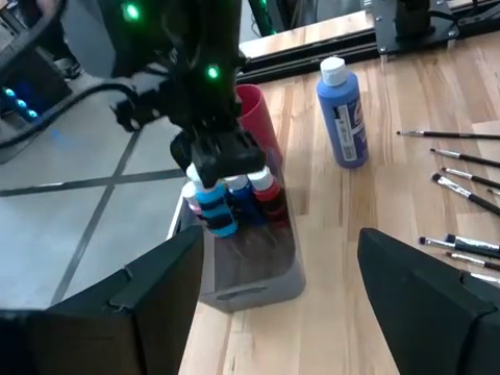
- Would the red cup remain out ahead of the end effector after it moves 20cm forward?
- yes
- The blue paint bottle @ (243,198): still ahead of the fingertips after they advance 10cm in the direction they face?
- yes
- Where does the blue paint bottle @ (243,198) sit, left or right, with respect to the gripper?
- Left!
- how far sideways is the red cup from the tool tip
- 0.7cm to the left, roughly.
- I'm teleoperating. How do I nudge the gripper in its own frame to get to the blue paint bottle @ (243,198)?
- The gripper should go 2.4cm to the left, 10.2cm down and 30.8cm forward.
